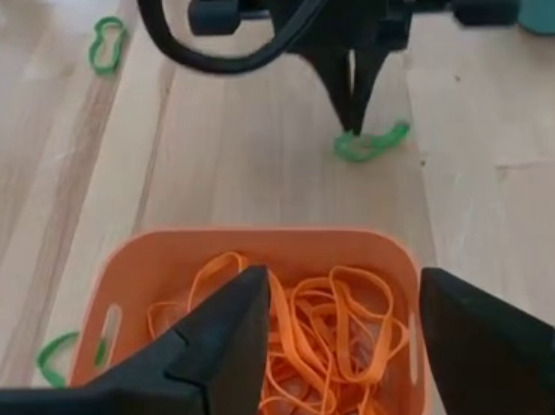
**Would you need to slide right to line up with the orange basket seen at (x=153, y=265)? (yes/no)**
no

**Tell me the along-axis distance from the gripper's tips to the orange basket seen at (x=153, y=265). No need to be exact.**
136 millimeters in the pointing direction.

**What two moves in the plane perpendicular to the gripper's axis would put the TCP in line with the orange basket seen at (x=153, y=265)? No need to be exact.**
Go 89 millimeters left and 66 millimeters down.

